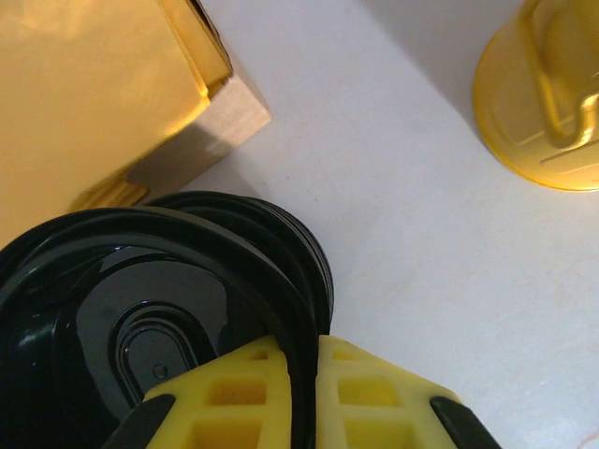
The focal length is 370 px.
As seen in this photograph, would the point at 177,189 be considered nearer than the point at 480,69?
No

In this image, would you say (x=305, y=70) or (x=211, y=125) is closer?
(x=211, y=125)

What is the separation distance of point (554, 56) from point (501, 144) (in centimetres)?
6.1

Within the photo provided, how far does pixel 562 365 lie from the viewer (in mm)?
167

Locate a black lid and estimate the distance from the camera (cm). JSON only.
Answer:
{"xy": [141, 310], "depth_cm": 10.2}

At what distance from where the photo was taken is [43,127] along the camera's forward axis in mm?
153

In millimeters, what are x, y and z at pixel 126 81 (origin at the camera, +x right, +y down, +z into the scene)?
(-69, -58, 147)

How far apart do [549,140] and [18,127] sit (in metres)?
0.200

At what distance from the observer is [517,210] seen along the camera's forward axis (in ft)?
0.562

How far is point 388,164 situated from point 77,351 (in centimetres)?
14.8

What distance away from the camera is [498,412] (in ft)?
0.563

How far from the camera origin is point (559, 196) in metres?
0.168

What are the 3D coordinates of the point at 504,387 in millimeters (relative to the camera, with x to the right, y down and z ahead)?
(97, 77, 171)

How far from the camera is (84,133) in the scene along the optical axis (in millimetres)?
151

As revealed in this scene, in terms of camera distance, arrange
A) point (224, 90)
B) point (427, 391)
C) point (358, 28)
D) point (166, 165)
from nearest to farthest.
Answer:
point (427, 391) → point (224, 90) → point (166, 165) → point (358, 28)

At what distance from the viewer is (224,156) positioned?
0.635 feet

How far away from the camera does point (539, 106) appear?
111mm

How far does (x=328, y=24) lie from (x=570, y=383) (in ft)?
0.682
